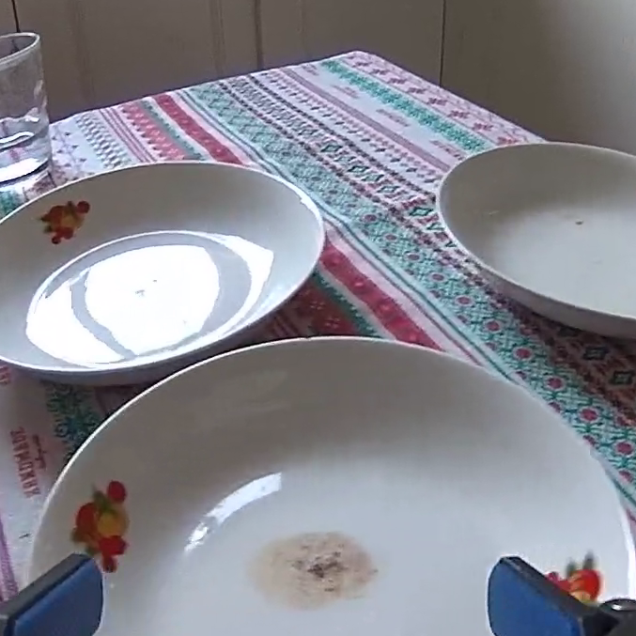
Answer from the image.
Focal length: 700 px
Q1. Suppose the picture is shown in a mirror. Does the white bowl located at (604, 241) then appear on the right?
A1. No

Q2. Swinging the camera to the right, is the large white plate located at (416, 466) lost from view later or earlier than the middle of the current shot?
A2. Later

